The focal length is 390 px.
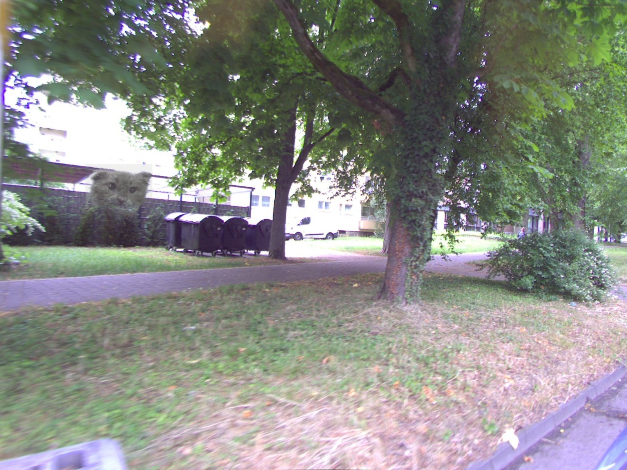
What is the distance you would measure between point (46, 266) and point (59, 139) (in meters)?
50.6

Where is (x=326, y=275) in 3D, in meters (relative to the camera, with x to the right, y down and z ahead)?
(0.35, 1.01, 10.16)

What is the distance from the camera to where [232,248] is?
14.5 metres

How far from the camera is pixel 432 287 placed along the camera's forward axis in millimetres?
8267

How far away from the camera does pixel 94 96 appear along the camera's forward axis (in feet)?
8.76

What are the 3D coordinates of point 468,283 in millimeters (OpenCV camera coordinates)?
(3626, 1095, 8959)

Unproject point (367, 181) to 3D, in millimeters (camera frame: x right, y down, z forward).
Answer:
(1695, -1598, 11974)

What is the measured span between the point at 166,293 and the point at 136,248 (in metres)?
9.10

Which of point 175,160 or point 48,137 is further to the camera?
point 48,137

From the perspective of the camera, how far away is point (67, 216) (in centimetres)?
1459

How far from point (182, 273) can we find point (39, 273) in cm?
276

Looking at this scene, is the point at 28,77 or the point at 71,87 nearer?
the point at 28,77

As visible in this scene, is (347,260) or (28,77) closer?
(28,77)

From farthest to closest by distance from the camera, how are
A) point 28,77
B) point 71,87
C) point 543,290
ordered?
point 543,290, point 71,87, point 28,77

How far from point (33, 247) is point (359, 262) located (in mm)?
10876

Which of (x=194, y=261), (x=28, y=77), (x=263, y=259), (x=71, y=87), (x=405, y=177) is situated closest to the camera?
(x=28, y=77)

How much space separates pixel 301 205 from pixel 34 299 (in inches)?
1151

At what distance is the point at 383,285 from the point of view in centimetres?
577

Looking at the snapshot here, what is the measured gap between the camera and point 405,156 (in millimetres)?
5382

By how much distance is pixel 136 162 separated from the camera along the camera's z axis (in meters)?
58.2

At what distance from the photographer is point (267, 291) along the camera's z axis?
7088 millimetres

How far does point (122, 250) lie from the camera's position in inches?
552

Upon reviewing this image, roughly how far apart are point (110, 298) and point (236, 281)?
2870mm
